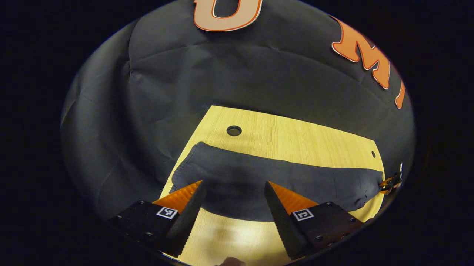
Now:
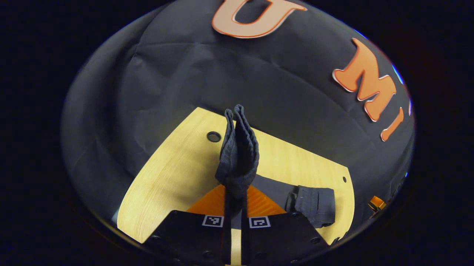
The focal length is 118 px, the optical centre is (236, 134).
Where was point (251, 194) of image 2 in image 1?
on the gripper
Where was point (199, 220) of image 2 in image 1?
on the gripper
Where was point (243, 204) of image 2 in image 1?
on the gripper
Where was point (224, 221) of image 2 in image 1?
on the gripper
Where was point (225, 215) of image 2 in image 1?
on the gripper
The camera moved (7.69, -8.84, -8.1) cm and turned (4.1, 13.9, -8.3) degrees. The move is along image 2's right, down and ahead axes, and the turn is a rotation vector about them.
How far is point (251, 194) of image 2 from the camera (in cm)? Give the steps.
In image 1: it moves with the camera, so can't triangulate
Depth ≈ 11.9 cm
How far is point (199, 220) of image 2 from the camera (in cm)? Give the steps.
In image 1: it moves with the camera, so can't triangulate
Depth ≈ 6.7 cm
